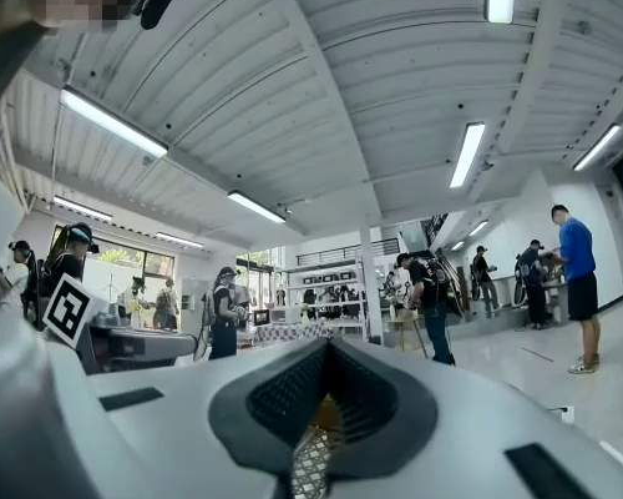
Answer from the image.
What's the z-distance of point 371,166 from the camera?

2.49 m

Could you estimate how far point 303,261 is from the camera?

5.13 m

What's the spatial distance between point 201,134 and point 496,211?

5.94 m

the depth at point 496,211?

3.26 m

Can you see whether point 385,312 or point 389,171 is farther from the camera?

point 385,312

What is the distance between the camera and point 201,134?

1.81 m

